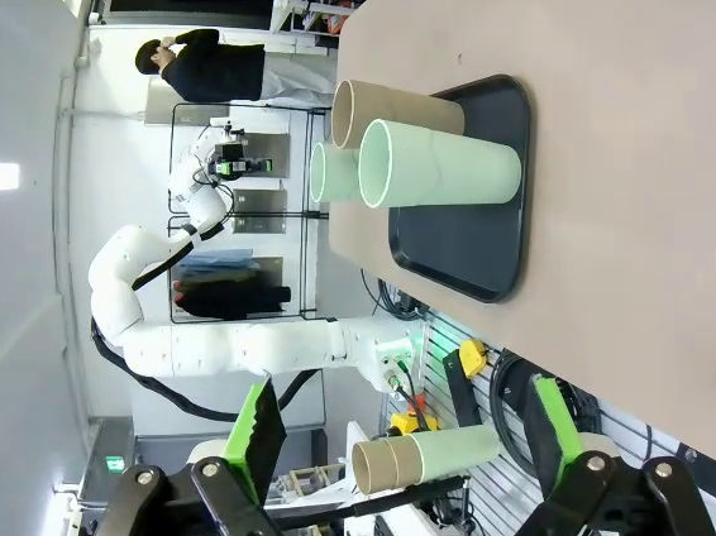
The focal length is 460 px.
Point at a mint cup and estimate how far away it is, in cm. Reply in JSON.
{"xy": [409, 163], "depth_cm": 40.9}
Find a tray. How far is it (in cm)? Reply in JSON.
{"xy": [468, 248], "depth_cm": 57.2}
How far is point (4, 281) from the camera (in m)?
2.100
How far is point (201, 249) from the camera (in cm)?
382.8
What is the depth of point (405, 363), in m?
1.006
